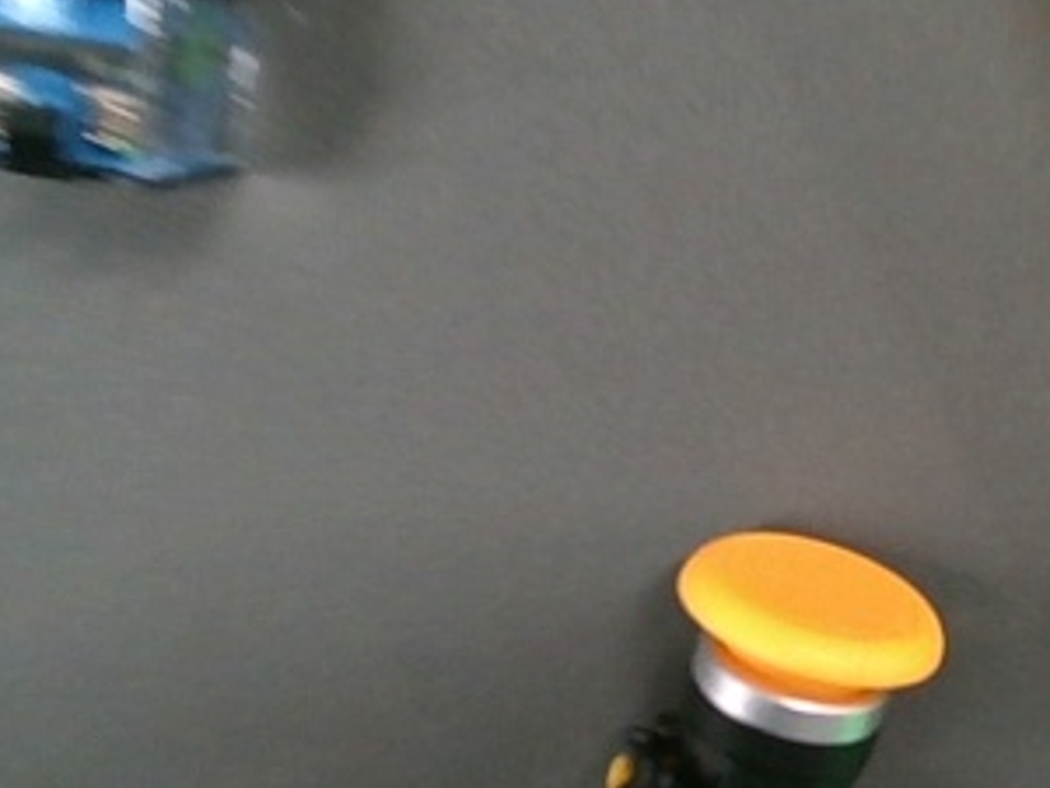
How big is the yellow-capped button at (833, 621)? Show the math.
True size ≈ 3.8 cm
Edge pixels: (680, 596), (942, 639)
Size in pixels = sqrt((942 - 680)^2 + (639 - 596)^2) = 266 px
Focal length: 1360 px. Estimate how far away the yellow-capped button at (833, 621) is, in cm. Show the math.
Distance = focal length * true size / size in pixels = 1360 * 3.8 / 266 = 19.4 cm
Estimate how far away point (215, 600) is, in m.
0.22
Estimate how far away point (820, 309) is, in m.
0.20
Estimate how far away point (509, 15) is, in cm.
19.4
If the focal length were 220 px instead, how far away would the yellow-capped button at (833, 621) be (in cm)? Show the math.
Distance = focal length * true size / size in pixels = 220 * 3.8 / 266 = 3.1 cm
